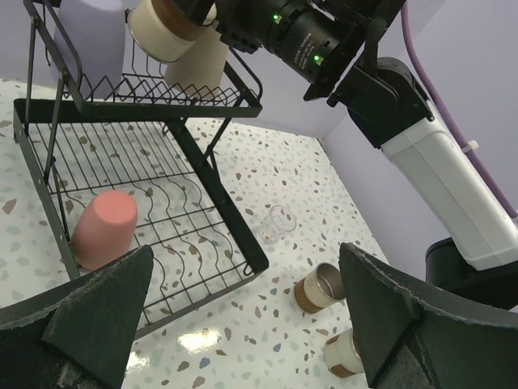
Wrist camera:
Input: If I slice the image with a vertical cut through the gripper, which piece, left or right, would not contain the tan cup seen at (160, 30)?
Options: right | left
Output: right
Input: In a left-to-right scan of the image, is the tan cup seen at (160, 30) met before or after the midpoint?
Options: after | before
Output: before
